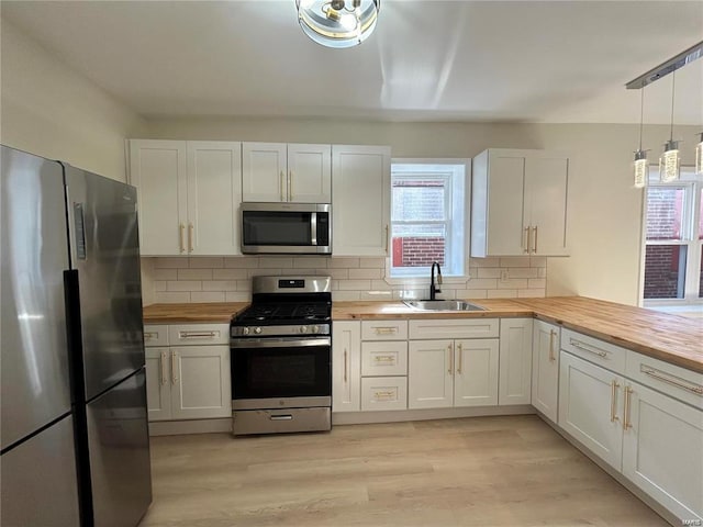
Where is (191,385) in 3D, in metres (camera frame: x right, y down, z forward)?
(-1.17, 0.90, 2.33)

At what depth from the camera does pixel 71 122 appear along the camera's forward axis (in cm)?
196

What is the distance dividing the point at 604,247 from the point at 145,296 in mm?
4210

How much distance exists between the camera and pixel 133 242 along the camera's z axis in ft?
5.01

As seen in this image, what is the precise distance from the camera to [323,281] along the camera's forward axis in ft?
9.39

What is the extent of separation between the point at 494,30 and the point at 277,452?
2842mm

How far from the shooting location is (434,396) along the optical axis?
2490mm

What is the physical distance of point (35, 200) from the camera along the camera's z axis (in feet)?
3.32

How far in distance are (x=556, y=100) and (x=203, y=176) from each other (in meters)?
2.84

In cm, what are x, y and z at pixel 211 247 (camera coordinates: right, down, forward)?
(-114, -13, 257)

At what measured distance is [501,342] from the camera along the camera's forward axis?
2.49m

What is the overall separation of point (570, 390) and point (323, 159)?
244 cm

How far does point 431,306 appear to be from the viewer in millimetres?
2932

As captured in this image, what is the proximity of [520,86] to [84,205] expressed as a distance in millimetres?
2641

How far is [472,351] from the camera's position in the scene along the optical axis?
2.48 meters

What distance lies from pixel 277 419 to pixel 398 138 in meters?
2.58

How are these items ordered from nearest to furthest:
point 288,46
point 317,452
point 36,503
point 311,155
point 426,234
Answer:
point 36,503 < point 288,46 < point 317,452 < point 311,155 < point 426,234

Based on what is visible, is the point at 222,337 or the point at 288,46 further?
the point at 222,337

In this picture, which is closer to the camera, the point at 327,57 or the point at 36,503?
the point at 36,503

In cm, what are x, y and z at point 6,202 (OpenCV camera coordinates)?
(-101, -18, 93)

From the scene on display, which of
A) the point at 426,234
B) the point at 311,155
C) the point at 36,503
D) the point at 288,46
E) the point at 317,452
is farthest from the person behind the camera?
the point at 426,234

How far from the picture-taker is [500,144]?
2.99 metres

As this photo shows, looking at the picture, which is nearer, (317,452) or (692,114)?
(317,452)
